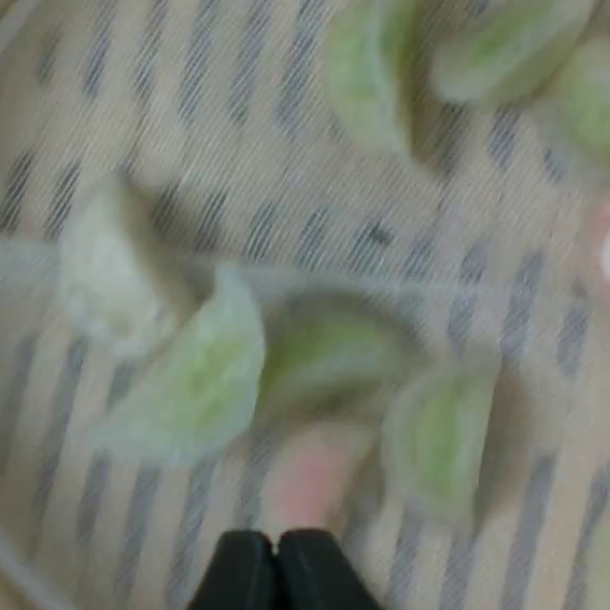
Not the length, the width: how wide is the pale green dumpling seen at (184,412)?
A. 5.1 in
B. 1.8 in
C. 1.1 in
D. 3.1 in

C.

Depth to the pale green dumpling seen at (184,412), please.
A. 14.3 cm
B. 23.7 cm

B.

